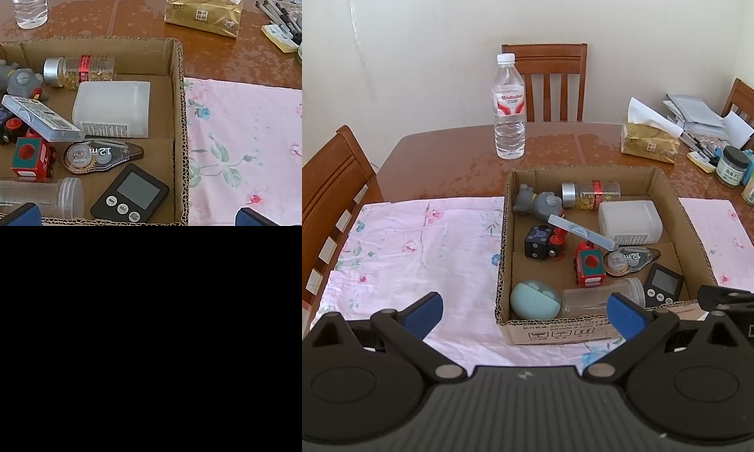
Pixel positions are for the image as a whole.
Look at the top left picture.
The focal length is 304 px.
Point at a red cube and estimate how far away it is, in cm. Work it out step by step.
Position in the image: (30, 158)
Endpoints: (29, 177), (37, 135)
Span in pixels = √((37 − 29)² + (177 − 135)²) = 43 px
True span ≈ 4.1 cm
Distance from the camera = focal length × true span / span in pixels = 304 × 4.1 / 43 = 29.0 cm
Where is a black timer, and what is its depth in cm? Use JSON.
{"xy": [131, 195], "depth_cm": 29.9}
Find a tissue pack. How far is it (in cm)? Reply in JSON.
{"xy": [202, 12], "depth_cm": 47.4}
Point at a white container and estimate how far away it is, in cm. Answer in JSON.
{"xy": [113, 107], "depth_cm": 32.2}
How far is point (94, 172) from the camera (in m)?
0.321
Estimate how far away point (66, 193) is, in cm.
25.4
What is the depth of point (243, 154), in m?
0.356
